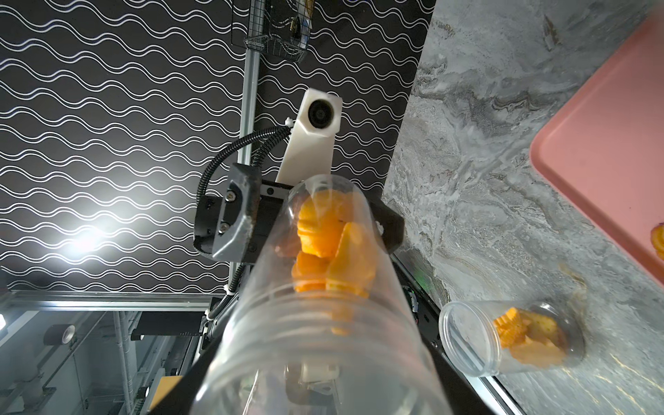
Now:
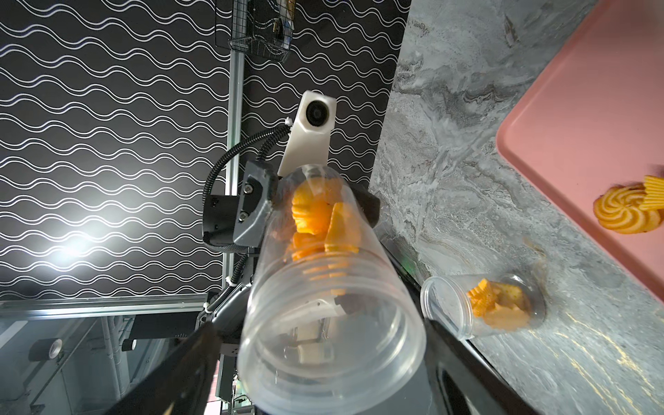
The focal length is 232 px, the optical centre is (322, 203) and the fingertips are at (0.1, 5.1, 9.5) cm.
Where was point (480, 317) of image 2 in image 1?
[506, 349]
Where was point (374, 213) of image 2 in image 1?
[397, 237]
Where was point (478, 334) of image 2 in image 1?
[505, 371]
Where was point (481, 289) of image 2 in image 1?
[509, 319]
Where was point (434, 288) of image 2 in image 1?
[453, 312]
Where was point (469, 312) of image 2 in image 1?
[497, 346]
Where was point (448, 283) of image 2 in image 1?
[472, 310]
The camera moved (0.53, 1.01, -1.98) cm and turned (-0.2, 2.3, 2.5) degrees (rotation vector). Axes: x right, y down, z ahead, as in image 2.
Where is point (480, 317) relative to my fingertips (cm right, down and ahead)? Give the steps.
Same point in image 1: (506, 349)
Lens distortion: small, but non-square pixels can throw off triangulation
Depth by eye ≈ 26.5 cm
Right of the camera ≈ 18.2 cm
Down from the camera ≈ 12.2 cm
From the fingertips = (right, down, depth) − fingertips = (18.2, 12.2, 26.5) − (0.1, 5.1, 9.5) = (18.1, 7.1, 17.0) cm
Would the fingertips close on that exact spot? no
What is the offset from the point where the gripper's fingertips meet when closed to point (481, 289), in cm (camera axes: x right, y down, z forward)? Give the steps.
Same point in image 1: (509, 319)
Lens distortion: small, but non-square pixels can throw off triangulation
Depth by eye ≈ 27.8 cm
Right of the camera ≈ 19.1 cm
Down from the camera ≈ 9.7 cm
From the fingertips = (right, down, depth) − fingertips = (19.1, 9.7, 27.8) − (0.1, 5.1, 9.5) = (19.0, 4.6, 18.3) cm
Would the fingertips close on that exact spot? no
